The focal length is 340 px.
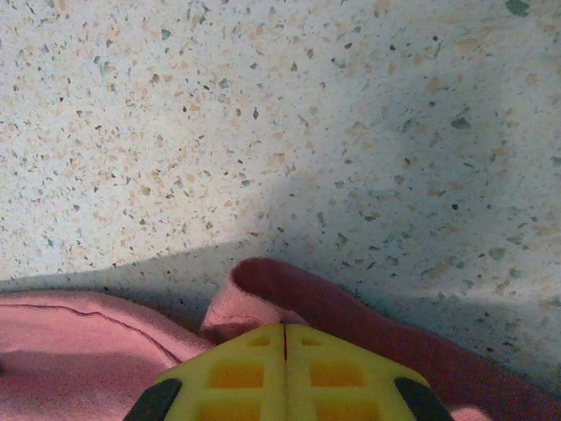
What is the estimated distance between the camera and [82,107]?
0.428ft

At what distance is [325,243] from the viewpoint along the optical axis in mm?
106

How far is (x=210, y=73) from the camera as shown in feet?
0.351

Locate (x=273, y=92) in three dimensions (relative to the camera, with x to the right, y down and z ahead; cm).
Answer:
(-0.3, -3.6, 10.1)

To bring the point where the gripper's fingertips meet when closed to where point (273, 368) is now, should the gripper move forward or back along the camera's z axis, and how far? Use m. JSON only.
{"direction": "back", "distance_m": 0.026}

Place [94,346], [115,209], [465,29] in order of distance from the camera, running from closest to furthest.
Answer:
[465,29] < [115,209] < [94,346]

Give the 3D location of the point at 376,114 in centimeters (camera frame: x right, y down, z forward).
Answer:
(2.5, -2.7, 9.2)

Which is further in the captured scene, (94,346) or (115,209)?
(94,346)

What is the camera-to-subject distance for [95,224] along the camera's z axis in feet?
0.470

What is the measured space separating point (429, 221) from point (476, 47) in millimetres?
44

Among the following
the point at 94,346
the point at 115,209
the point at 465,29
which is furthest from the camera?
the point at 94,346

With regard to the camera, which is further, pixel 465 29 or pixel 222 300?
pixel 222 300

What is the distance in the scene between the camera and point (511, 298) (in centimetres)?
9.0

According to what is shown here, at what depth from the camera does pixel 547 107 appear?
0.077 metres

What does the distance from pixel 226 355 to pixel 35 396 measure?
0.159 meters

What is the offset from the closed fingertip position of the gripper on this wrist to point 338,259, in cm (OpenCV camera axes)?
(1.6, -2.1, 1.3)

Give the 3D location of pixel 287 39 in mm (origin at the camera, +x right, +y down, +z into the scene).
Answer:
(1, -49, 96)

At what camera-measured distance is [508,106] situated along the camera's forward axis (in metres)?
0.080

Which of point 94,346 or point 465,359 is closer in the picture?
point 465,359

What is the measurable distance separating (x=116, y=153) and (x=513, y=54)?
12.8 cm

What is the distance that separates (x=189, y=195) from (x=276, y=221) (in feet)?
0.111

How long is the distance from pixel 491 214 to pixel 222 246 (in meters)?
0.083

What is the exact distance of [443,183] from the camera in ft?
0.294

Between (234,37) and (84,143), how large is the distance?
76 millimetres

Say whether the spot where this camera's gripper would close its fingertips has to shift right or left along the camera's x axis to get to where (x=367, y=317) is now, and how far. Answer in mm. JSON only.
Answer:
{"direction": "right", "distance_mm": 25}

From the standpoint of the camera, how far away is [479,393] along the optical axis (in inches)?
3.79

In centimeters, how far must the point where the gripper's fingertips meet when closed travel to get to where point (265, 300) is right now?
1.7
